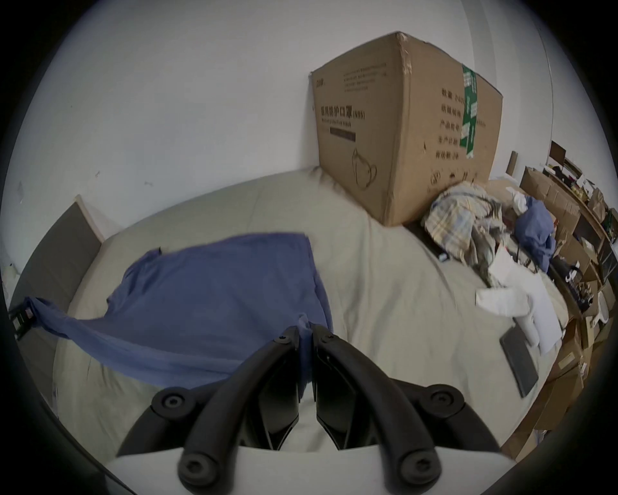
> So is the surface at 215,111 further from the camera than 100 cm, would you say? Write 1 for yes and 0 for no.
0
